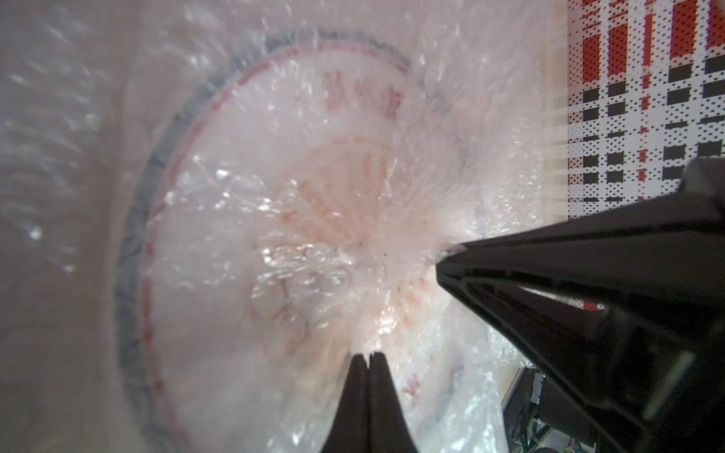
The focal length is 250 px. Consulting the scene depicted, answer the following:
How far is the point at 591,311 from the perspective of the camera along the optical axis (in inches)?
4.19

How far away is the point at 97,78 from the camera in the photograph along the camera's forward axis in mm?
64

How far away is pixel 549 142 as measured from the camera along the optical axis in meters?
0.39

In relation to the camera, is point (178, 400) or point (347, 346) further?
point (347, 346)

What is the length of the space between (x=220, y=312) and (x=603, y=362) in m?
0.14

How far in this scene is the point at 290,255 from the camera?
10.1 centimetres

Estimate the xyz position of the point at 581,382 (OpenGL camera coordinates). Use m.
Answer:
(0.076, -0.053, -0.089)

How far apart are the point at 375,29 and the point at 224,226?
4.29 inches

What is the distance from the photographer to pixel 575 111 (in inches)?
19.28

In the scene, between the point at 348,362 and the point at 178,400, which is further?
the point at 348,362

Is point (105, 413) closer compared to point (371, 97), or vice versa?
point (105, 413)

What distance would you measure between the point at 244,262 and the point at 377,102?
0.09 m

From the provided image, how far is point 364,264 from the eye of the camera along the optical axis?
125 mm

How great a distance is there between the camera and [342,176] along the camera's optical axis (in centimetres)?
11.5

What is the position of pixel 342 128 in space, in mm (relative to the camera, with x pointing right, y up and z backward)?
(-10, 40, -113)

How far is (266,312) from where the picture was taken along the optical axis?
96 mm

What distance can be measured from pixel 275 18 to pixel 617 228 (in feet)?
0.44

